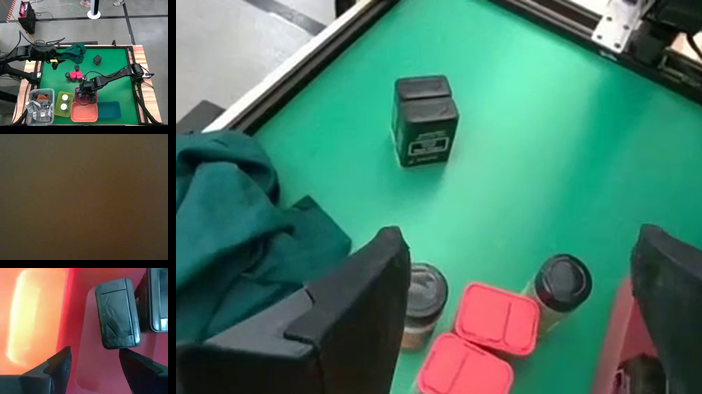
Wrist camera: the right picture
Operator: How much farther forward along the approach axis is the dark green cloth located at [200, 238] than the fingertips? No need to be exact.
Robot: ~23 centimeters.
Operator: Tell me which way, left or right, the TCP should go for the dark green cloth located at [200, 238].
Robot: Left.
